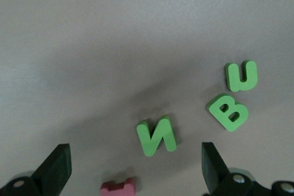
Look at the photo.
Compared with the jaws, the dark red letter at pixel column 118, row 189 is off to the left.
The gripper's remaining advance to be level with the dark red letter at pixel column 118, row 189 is 34 mm.
